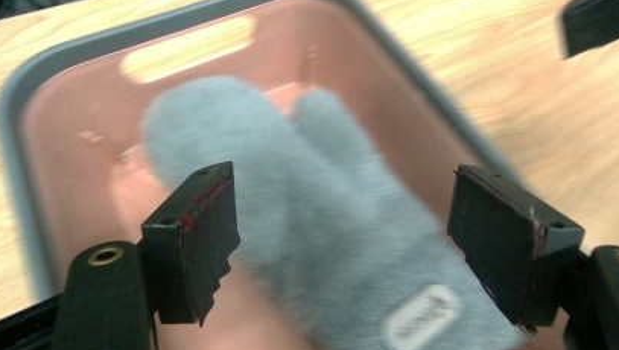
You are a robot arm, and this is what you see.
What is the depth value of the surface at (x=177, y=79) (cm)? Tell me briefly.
The distance between the lens and the surface at (x=177, y=79) is 20.9 centimetres.
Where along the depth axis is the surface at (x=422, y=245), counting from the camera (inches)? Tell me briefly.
The surface at (x=422, y=245) lies at roughly 6.3 inches from the camera.
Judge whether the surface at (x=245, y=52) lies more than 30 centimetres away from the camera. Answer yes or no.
no
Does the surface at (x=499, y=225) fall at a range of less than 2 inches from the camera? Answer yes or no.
no
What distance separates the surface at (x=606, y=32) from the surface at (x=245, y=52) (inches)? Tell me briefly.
From the surface at (x=606, y=32) to the surface at (x=245, y=52) it is 7.4 inches.
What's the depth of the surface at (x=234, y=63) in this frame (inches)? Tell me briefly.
The surface at (x=234, y=63) has a depth from the camera of 8.9 inches.
